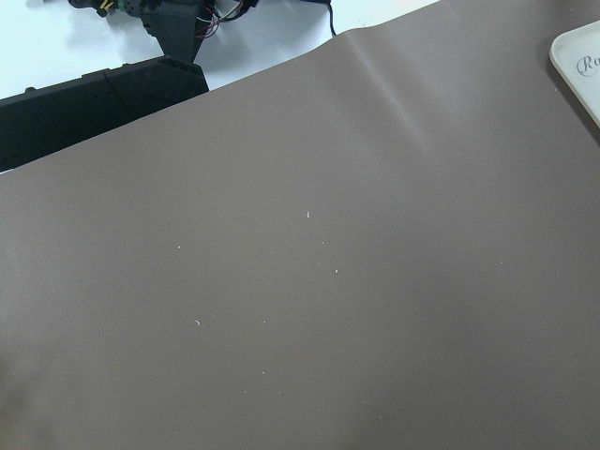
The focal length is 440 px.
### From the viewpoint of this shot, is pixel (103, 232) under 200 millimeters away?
No

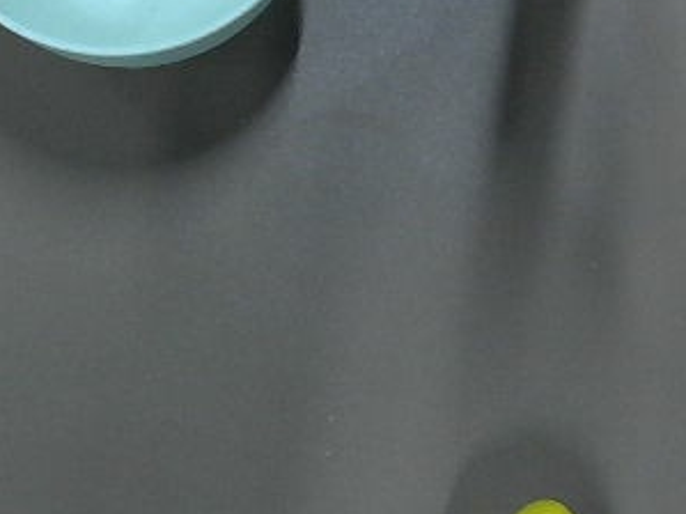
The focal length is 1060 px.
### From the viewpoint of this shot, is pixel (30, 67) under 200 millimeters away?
No

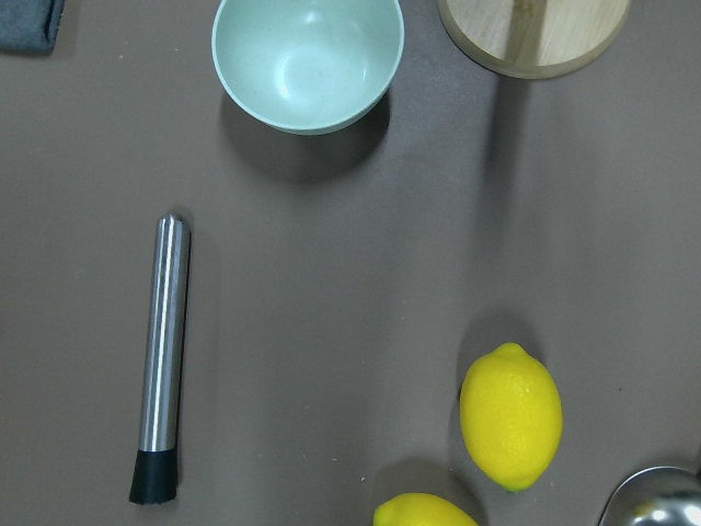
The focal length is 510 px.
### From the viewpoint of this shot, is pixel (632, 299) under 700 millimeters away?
Yes

